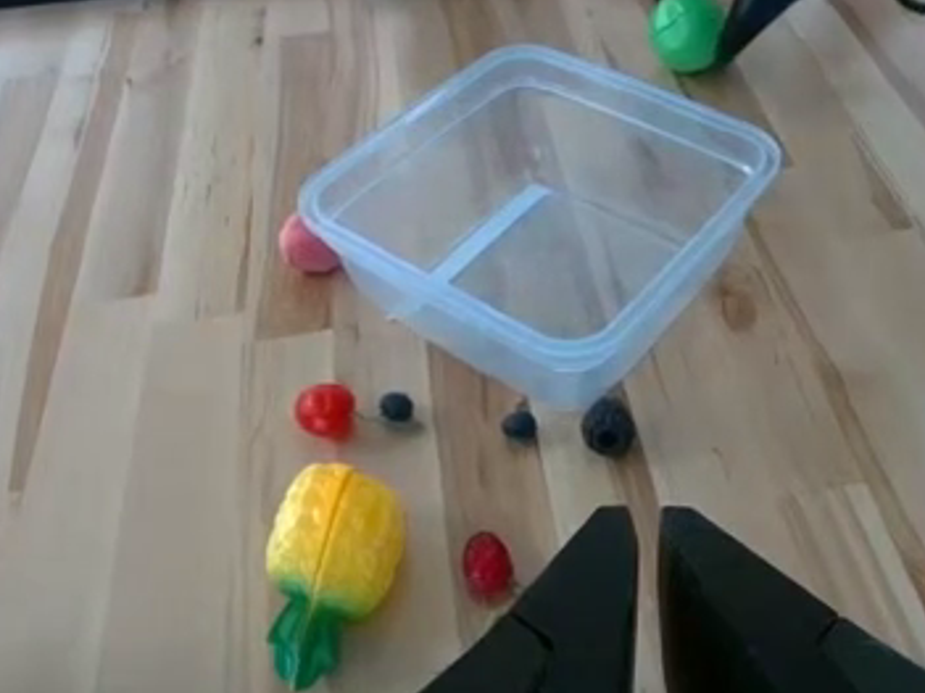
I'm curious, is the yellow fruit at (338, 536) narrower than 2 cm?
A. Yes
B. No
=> B
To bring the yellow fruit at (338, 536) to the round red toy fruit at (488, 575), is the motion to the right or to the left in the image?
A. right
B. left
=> A
